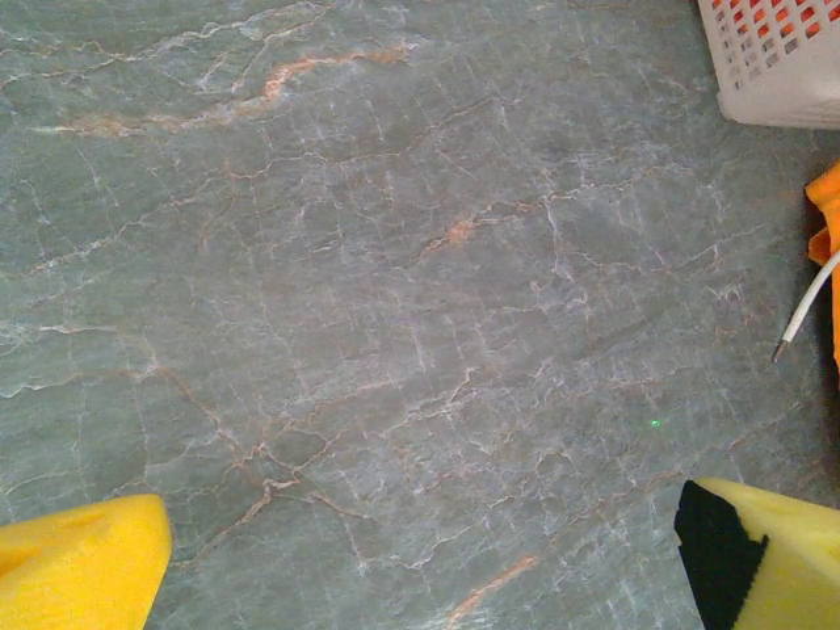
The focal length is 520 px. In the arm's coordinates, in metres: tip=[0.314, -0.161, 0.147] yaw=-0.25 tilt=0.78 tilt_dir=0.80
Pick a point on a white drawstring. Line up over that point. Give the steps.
White drawstring: at (803, 305)
Where the gripper would land: (281, 461)
Offset right in the image ≈ 0.355 m
Offset up in the image ≈ 0.093 m
Image right, in the arm's axes = (cos(yaw), sin(yaw)) = (cos(-0.25), sin(-0.25)) = (0.969, -0.247)
Image up, in the arm's axes = (-sin(yaw), cos(yaw)) = (0.247, 0.969)
Move = offset right * image right + offset up * image up = 0.355 * (0.969, -0.247) + 0.093 * (0.247, 0.969) = (0.367, 0.002) m
Goal = tip + move = (0.314, -0.161) + (0.367, 0.002) = (0.681, -0.159) m
Distance to move = sqrt(0.367^2 + 0.002^2) = 0.367 m
Lined up before moving (within 0.02 m)? 0.367 >= 0.02, so no
